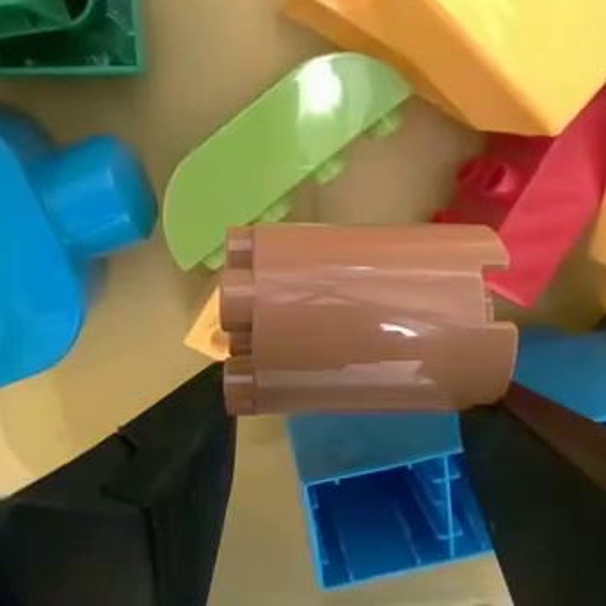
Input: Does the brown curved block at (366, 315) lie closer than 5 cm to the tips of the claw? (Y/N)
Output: Y.
